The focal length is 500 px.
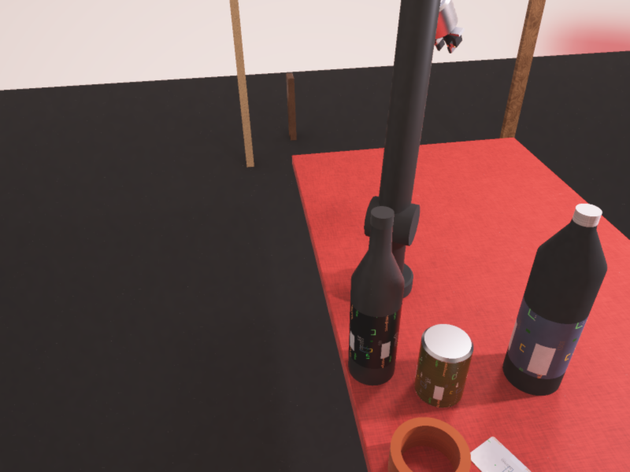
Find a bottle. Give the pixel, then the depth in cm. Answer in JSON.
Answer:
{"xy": [376, 305], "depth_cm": 69.8}

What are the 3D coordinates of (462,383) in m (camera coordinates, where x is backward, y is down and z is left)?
(-0.738, 0.216, -0.216)

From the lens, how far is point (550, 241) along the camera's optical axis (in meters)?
0.67

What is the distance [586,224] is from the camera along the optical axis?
2.061 ft

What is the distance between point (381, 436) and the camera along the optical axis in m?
0.72

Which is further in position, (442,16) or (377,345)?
(442,16)

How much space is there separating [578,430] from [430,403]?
0.21m

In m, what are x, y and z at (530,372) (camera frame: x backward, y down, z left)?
(-0.756, 0.205, -0.323)

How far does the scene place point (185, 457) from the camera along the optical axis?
1.63 m

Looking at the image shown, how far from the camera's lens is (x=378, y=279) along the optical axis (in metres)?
0.68

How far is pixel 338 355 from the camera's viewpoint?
196.2 cm

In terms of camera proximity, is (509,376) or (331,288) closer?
(509,376)

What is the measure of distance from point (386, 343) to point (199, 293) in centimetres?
165.4

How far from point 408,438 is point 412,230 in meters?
0.34

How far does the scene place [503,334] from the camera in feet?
2.89

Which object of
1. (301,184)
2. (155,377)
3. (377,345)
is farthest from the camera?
(155,377)

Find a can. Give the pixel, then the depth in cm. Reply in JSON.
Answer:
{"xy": [442, 365], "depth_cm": 70.4}

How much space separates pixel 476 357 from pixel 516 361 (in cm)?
8.2

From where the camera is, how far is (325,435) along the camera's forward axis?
1683 mm
